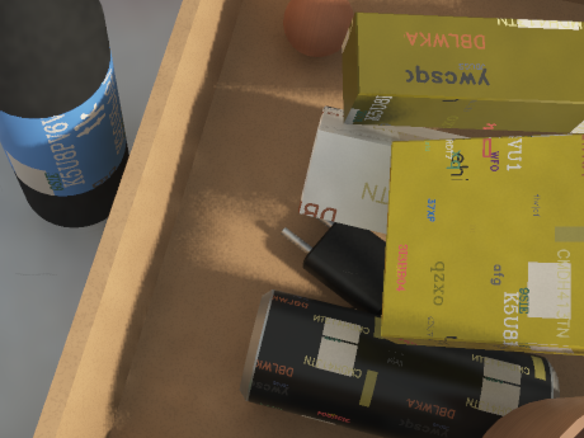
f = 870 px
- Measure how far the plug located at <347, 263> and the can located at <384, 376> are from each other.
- ~74 millimetres
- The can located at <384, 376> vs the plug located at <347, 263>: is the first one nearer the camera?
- yes
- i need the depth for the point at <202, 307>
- ~439 millimetres
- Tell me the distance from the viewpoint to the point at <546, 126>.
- ~419 millimetres
